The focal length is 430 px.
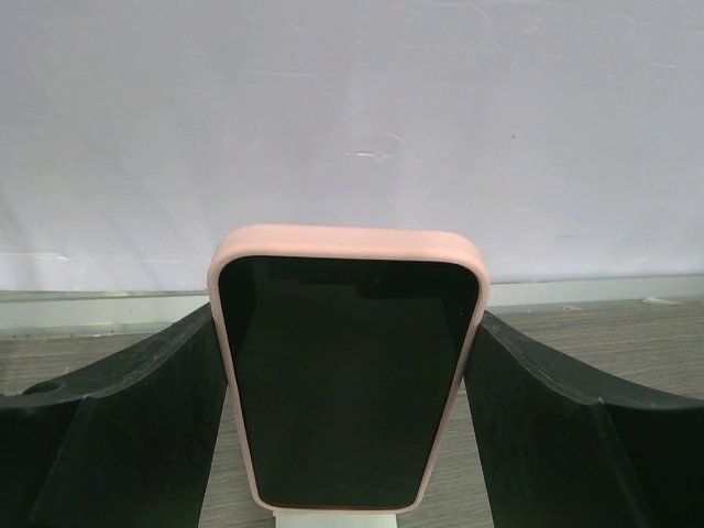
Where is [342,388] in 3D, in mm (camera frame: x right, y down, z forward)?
(-3, 39, 134)

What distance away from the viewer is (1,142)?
0.238 metres

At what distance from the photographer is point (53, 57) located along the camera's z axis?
0.203 metres

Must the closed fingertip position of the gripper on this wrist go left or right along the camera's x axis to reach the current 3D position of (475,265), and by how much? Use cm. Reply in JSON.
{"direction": "right", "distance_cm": 3.3}

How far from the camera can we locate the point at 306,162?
0.263 meters

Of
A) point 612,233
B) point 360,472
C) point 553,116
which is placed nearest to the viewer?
point 360,472

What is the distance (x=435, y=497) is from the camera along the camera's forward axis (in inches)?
9.88

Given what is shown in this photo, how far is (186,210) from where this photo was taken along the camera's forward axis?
0.940 feet

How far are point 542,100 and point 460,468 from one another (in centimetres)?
22.3

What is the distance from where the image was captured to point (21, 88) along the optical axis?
214 millimetres

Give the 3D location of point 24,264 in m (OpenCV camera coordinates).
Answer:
(-0.235, 0.001, 0.305)

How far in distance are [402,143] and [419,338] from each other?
0.166 m

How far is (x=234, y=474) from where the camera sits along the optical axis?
0.805ft

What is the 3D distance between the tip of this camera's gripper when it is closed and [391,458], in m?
0.058

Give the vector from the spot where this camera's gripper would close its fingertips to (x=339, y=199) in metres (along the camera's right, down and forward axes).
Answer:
(-0.007, -0.061, 0.140)

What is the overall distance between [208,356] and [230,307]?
21mm

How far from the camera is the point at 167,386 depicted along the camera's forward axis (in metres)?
0.097

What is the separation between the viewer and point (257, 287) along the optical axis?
10.9 centimetres

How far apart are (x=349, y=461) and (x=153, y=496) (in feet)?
0.276

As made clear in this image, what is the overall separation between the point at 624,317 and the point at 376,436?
0.939ft

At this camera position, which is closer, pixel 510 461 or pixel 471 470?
pixel 510 461

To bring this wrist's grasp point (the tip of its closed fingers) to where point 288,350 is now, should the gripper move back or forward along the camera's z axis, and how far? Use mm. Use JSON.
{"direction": "back", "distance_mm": 26}

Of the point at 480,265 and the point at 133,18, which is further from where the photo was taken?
the point at 133,18

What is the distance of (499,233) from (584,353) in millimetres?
109

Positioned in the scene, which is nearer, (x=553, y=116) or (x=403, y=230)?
(x=403, y=230)

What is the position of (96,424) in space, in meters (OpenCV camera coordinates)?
(-0.042, 0.026, 0.070)

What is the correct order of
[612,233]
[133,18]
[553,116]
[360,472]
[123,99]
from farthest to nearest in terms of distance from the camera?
[612,233], [553,116], [123,99], [133,18], [360,472]
